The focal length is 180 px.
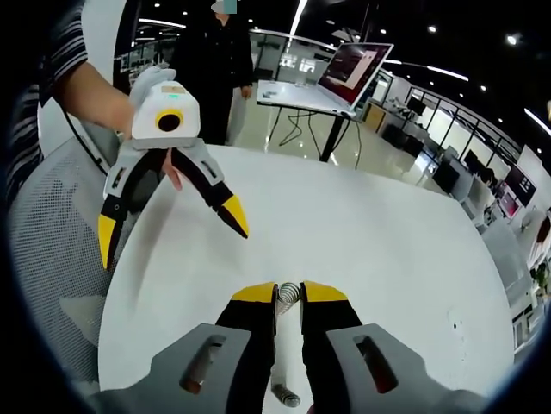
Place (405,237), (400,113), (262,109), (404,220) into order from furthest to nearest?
(400,113)
(262,109)
(404,220)
(405,237)

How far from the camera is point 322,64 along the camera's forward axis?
381.4 centimetres

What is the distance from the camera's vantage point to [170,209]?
259 millimetres

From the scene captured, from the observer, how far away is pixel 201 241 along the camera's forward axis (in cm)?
23.4

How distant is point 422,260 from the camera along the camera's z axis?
11.52 inches

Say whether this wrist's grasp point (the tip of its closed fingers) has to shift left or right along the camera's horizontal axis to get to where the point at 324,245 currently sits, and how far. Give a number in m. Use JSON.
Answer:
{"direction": "right", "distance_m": 0.061}

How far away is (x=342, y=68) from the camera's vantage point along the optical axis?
0.468 metres

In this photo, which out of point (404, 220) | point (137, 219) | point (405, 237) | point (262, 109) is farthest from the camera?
point (262, 109)

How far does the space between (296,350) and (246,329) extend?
15.1 centimetres

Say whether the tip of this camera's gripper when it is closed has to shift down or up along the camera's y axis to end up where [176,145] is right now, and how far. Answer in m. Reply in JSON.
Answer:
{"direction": "up", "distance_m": 0.126}

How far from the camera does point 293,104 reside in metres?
0.393

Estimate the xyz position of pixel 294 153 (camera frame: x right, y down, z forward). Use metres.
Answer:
(0.141, -0.608, 2.133)

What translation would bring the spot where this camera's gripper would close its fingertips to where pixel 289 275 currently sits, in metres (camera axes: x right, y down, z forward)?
(0.005, 0.033, 0.103)

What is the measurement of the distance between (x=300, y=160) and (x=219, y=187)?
1.006 ft

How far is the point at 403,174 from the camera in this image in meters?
2.725

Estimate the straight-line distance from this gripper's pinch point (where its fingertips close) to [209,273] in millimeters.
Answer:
126

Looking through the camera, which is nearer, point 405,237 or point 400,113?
point 405,237

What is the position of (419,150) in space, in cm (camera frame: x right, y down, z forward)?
(361.8, -140.8, 368.9)

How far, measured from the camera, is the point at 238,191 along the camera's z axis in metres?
0.328

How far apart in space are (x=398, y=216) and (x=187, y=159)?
0.450 m

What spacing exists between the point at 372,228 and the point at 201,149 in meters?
0.329

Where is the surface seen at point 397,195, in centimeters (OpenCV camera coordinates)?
(33.6, -2.5, 46.1)

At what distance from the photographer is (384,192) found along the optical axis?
45.0cm

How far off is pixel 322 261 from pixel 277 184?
0.599ft

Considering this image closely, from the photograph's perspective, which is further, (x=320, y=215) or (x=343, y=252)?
(x=320, y=215)

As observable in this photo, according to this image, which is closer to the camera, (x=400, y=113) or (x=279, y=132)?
(x=279, y=132)

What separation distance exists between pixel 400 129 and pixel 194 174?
510.4cm
